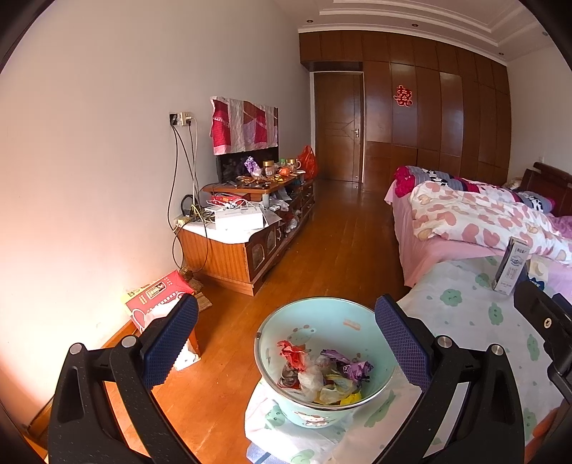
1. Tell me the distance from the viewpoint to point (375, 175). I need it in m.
3.20 metres
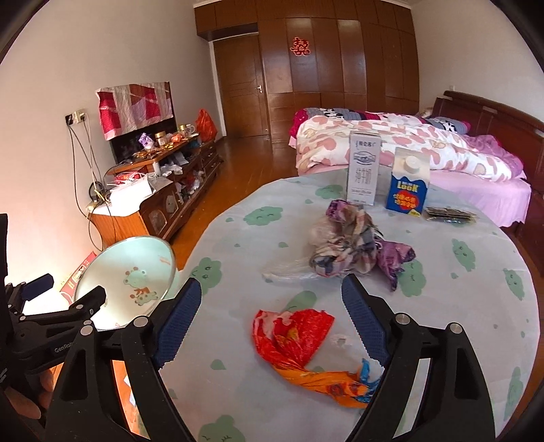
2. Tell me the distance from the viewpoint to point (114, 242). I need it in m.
1.11 metres
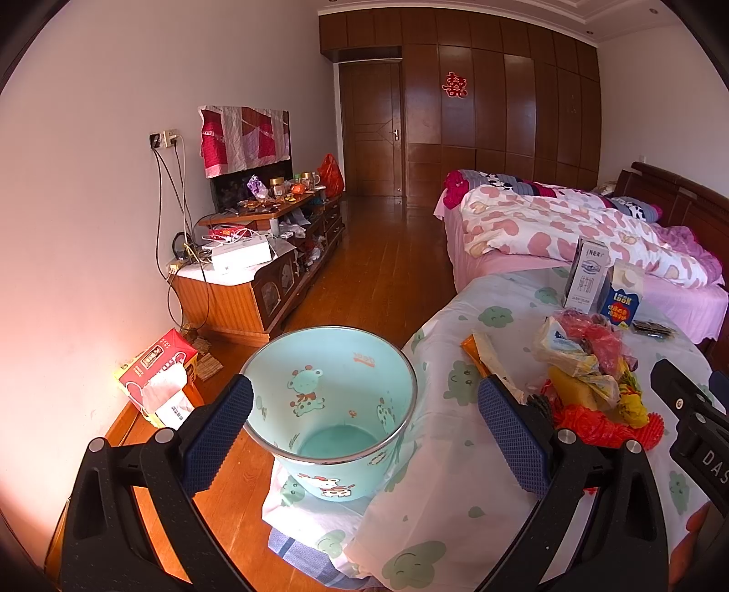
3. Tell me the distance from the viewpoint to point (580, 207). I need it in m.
1.26 metres
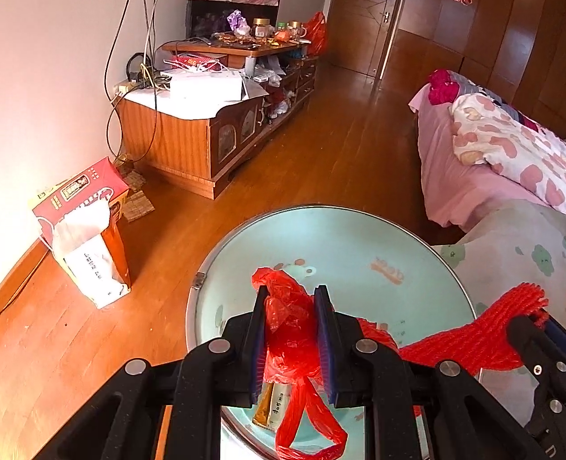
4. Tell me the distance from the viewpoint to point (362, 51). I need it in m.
3.05 metres
